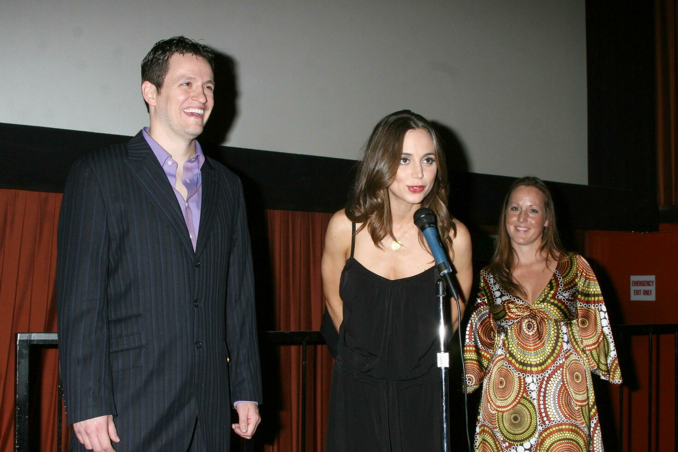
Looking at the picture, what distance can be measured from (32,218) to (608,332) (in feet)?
10.6

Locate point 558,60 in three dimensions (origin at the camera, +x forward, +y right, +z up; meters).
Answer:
(5.35, 2.05, 1.54)

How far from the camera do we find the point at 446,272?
1580mm

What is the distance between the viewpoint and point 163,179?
1.74m

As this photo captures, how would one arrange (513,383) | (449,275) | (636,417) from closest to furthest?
(449,275)
(513,383)
(636,417)

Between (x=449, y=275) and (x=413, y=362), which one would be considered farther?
(x=413, y=362)

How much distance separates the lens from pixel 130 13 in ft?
11.2

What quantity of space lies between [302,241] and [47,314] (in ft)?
5.94

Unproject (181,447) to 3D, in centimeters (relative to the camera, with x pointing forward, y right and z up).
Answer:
(167, -46, -64)

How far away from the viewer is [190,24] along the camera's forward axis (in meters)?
3.61

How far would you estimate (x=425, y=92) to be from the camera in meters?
4.61

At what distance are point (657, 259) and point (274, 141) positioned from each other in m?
3.82

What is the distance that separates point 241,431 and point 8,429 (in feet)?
7.41

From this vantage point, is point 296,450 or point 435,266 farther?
point 296,450

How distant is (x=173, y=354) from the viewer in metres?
1.67

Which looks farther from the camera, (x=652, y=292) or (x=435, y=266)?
(x=652, y=292)

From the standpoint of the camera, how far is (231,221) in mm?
1936

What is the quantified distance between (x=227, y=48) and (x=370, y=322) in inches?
96.6

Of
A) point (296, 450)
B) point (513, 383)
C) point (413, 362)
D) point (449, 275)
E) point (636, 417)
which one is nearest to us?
point (449, 275)

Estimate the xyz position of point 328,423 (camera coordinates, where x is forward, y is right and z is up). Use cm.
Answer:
(204, -4, -70)

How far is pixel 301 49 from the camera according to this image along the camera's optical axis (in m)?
4.03

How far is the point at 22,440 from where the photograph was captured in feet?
6.68

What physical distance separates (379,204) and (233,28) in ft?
7.19
